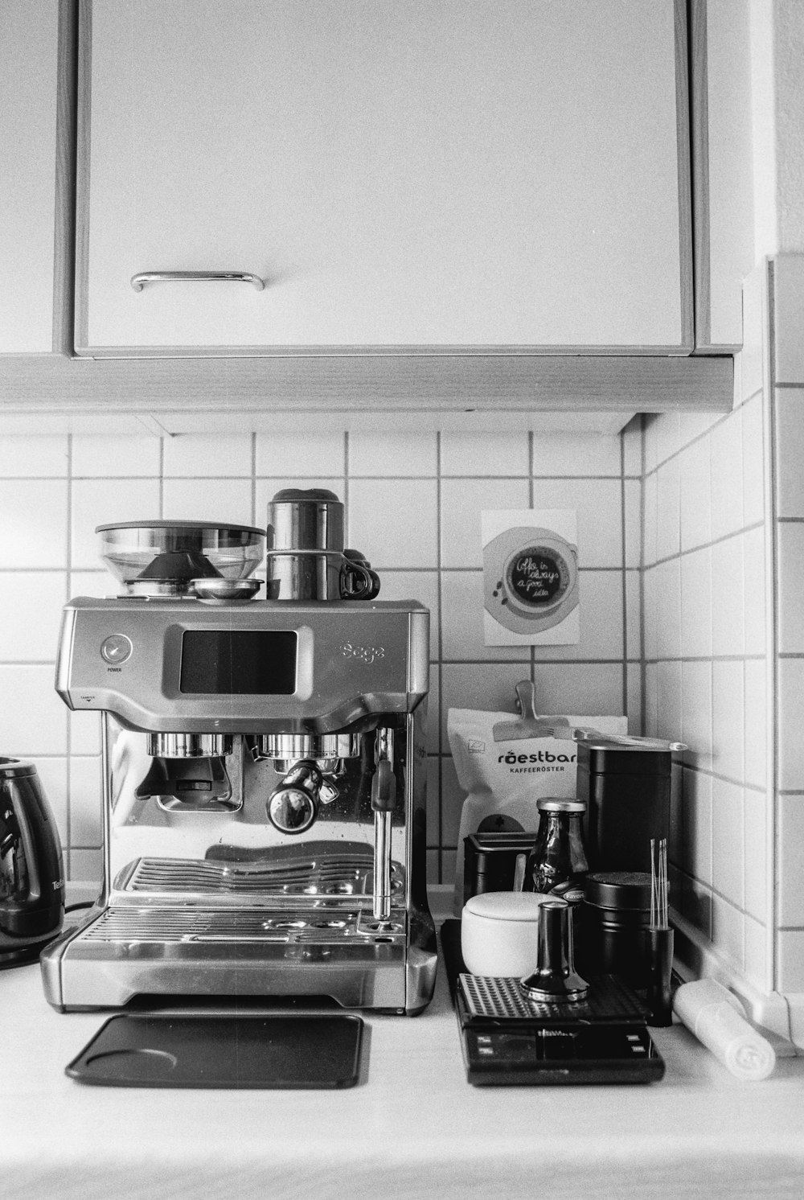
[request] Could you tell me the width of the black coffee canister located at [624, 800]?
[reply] 9 cm.
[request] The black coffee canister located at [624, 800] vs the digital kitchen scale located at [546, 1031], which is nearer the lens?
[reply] The digital kitchen scale.
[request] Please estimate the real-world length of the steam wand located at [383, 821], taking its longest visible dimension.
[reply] 16 cm.
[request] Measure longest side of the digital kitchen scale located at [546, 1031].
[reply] 17 cm.
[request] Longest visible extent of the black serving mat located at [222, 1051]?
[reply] 22 cm.
